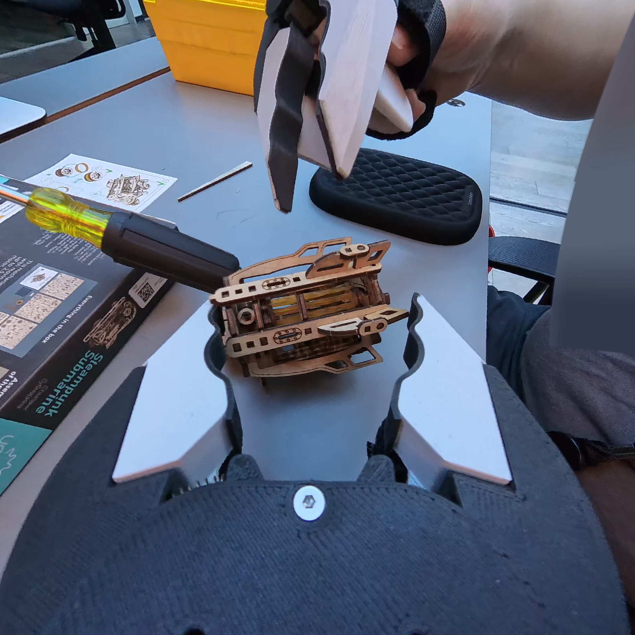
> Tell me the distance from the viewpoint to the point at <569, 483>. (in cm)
6 cm
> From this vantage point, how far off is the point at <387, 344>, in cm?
20 cm
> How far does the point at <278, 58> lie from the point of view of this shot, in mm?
136 mm
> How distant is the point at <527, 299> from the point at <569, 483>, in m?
0.88 m
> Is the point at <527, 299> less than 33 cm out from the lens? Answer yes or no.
no
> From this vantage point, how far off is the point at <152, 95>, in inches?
17 in
